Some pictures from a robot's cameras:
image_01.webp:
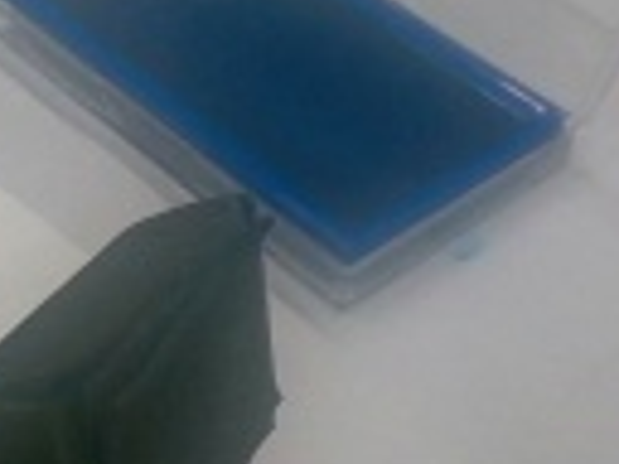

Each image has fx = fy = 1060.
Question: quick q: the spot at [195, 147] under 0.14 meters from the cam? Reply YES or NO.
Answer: NO

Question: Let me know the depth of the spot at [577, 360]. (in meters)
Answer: about 0.236 meters

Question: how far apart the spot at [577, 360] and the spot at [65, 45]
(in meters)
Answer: about 0.150 meters

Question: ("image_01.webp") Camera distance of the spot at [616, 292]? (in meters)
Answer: about 0.253 meters

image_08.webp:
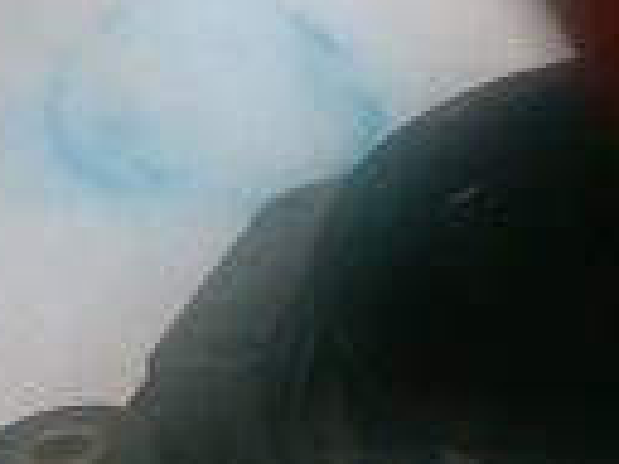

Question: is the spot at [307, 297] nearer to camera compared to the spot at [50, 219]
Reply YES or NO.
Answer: YES

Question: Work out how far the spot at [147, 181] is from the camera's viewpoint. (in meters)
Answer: about 0.159 meters

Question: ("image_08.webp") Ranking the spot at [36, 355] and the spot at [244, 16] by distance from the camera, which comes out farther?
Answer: the spot at [244, 16]

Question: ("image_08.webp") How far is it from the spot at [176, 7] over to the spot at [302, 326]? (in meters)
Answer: about 0.109 meters

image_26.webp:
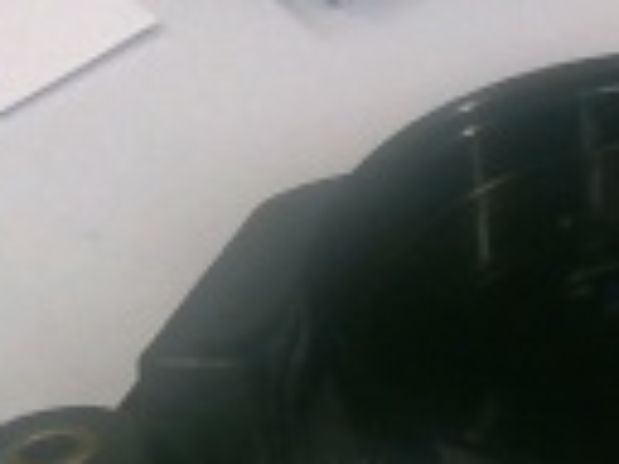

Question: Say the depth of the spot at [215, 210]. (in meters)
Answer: about 0.176 meters

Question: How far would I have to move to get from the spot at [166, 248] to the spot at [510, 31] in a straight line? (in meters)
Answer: about 0.080 meters

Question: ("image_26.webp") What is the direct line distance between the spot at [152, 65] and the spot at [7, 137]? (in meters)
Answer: about 0.027 meters

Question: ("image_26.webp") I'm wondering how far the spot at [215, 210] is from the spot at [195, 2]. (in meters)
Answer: about 0.049 meters

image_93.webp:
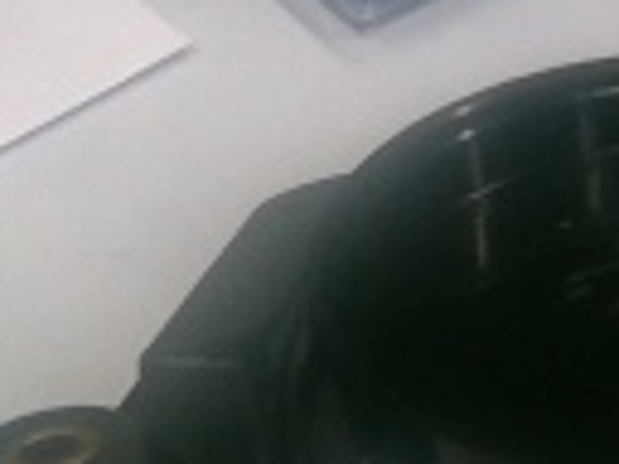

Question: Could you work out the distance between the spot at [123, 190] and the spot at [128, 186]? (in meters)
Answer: about 0.001 meters

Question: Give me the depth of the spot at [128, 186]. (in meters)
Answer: about 0.183 meters

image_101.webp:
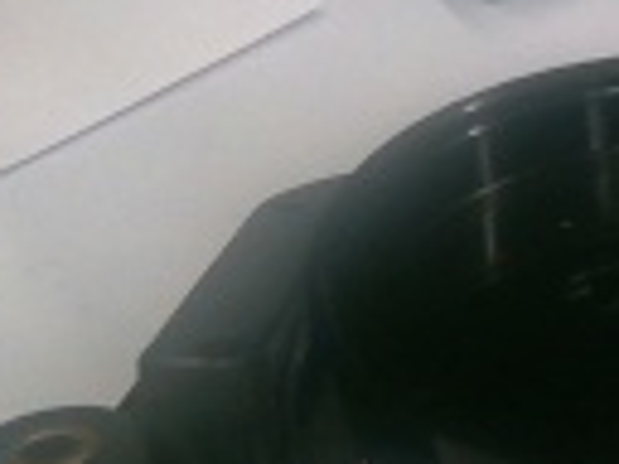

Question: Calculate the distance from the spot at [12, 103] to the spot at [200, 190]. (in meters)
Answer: about 0.033 meters

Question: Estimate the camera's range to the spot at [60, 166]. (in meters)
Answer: about 0.171 meters

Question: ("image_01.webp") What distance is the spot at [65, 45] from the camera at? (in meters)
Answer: about 0.284 meters

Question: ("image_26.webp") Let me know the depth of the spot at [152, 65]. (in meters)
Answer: about 0.194 meters

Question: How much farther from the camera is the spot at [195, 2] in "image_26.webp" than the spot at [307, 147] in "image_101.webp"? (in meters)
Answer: 0.029 meters

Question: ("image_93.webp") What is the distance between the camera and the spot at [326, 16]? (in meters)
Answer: about 0.210 meters

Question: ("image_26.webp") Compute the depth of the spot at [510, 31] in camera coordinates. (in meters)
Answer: about 0.204 meters

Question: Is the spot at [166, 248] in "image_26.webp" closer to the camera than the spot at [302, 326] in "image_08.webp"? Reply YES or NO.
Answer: NO

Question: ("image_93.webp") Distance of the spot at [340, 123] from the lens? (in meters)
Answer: about 0.194 meters

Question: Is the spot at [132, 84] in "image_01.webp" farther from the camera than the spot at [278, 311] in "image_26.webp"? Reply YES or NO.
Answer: YES

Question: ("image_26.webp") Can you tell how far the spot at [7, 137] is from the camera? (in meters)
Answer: about 0.184 meters

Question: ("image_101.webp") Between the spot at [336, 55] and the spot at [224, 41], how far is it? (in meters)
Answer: about 0.019 meters

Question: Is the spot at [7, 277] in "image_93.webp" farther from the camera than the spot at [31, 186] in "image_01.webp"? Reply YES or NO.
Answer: NO

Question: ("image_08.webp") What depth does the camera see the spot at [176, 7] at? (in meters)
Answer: about 0.178 meters

